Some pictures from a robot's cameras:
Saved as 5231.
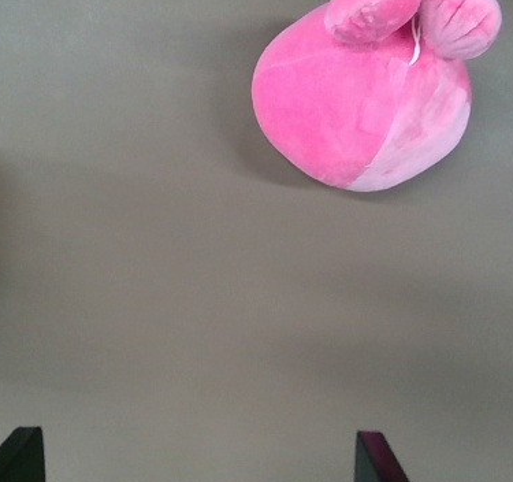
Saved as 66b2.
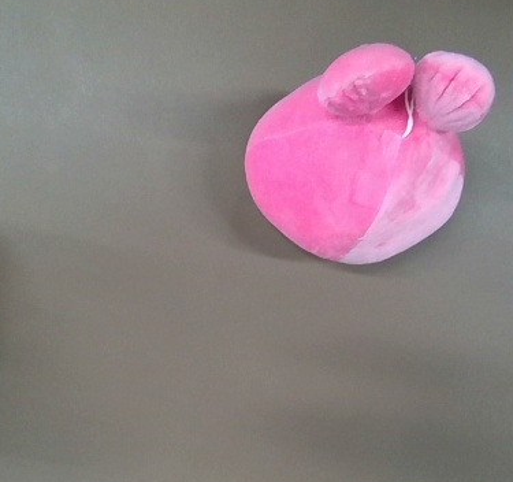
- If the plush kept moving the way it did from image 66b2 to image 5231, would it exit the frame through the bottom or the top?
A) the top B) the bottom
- A
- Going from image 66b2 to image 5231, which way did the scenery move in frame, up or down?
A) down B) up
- B
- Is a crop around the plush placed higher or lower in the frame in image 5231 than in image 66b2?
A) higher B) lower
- A
